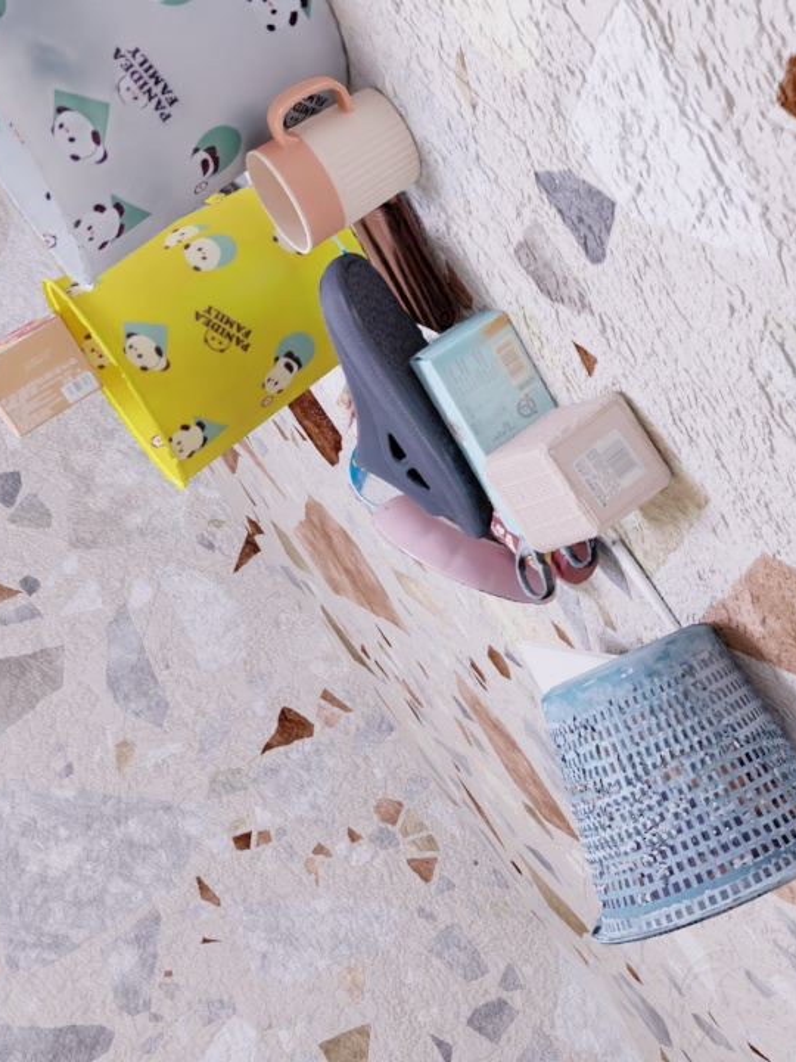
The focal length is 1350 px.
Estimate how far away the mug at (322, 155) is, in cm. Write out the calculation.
Edges: (257, 197), (398, 110)
Real size ≈ 12.2 cm
Apparent size = √((398 - 257)² + (197 - 110)²) = 166 px
Distance = focal length · real size / apparent size = 1350 · 12.2 / 166 = 99.2 cm
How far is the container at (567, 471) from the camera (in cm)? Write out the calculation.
Edges: (505, 518), (646, 431)
Real size ≈ 12.2 cm
Apparent size = √((646 - 505)² + (518 - 431)²) = 166 px
Distance = focal length · real size / apparent size = 1350 · 12.2 / 166 = 99.2 cm
